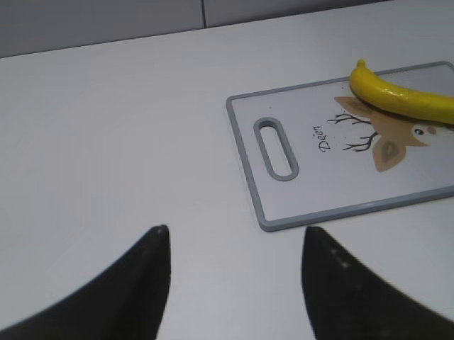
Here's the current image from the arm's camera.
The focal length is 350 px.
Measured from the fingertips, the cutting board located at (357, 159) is 36 cm away.
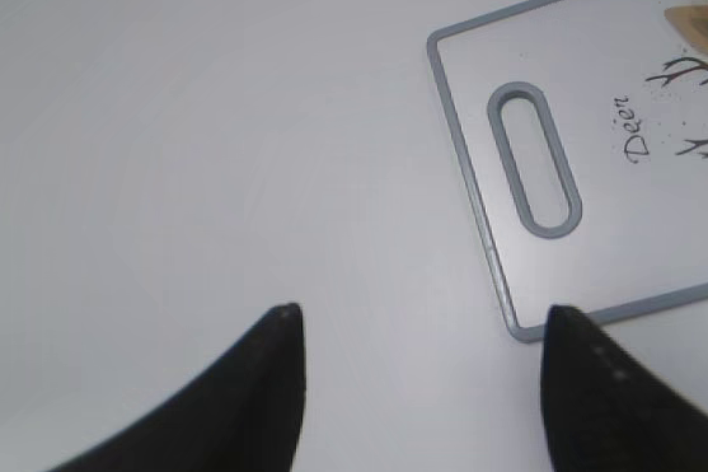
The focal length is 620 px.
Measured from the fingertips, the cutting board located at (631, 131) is 32 cm away.
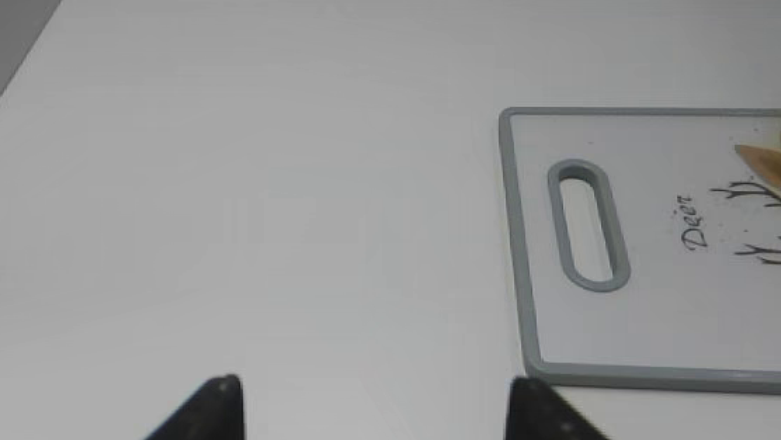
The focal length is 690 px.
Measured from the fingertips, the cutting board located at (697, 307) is 34 cm away.
